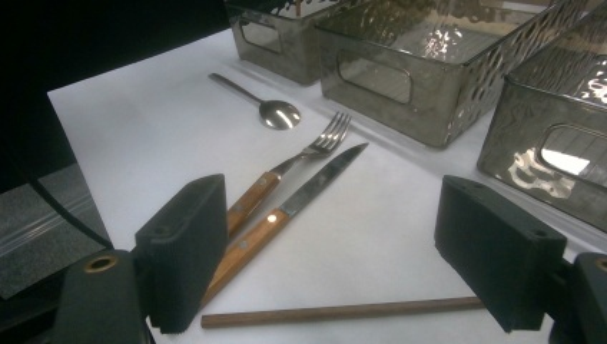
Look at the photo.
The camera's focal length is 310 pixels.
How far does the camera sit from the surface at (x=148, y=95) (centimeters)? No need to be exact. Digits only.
40
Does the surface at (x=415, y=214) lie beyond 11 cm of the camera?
Yes
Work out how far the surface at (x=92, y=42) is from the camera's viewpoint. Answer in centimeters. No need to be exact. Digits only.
103
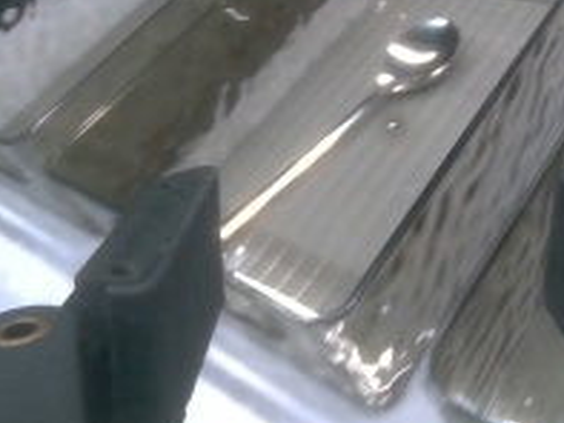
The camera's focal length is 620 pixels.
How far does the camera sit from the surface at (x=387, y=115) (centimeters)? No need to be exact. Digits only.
32
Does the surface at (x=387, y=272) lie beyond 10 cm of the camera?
Yes
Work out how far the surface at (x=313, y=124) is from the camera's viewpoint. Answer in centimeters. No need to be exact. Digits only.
34
